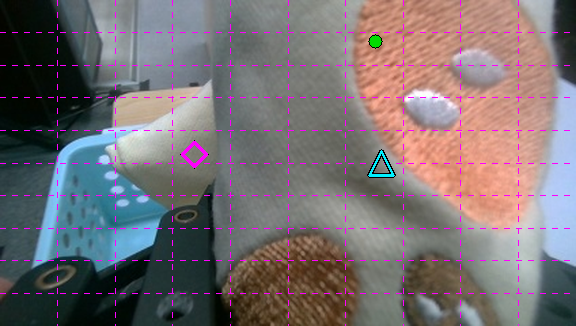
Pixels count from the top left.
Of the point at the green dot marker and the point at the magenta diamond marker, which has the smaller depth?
The point at the green dot marker.
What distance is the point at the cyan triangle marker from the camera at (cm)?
Roughly 5.4 centimetres.
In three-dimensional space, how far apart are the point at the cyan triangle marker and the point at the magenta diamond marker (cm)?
Roughly 9.8 centimetres.
